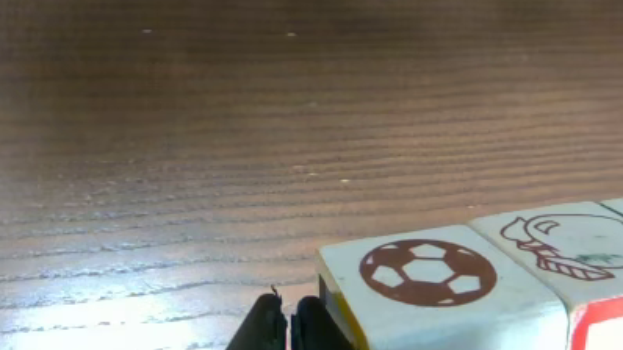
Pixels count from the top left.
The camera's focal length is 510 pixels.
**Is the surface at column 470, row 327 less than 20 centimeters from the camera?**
yes

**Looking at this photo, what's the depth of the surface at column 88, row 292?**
Roughly 16.7 centimeters from the viewpoint.

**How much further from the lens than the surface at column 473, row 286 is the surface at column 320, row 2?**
Roughly 9.9 centimeters.

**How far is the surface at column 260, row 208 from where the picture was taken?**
Roughly 18.5 centimeters from the viewpoint.

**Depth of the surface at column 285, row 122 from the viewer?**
The camera is 18.5 centimeters from the surface at column 285, row 122.

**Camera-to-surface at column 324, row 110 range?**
About 19.0 centimeters from the camera.

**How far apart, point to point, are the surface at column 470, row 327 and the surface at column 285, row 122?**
~12.0 centimeters

